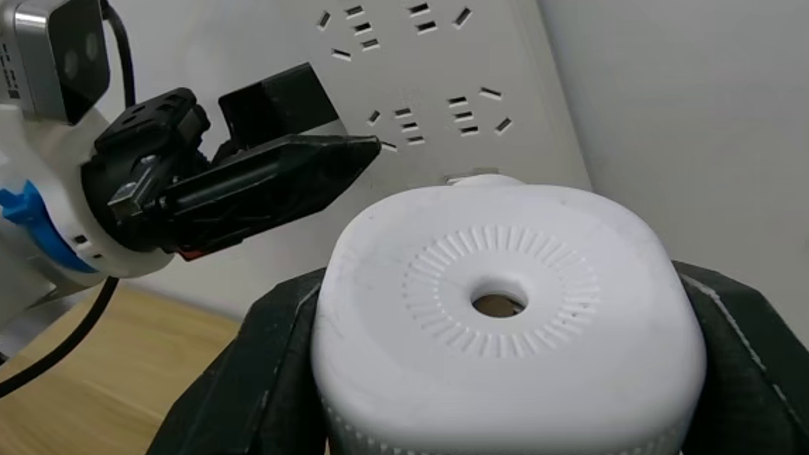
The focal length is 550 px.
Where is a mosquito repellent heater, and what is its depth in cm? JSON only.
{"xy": [508, 345], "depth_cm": 7.2}
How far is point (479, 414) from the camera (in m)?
0.063
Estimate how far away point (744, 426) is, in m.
0.066
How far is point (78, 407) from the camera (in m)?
0.480
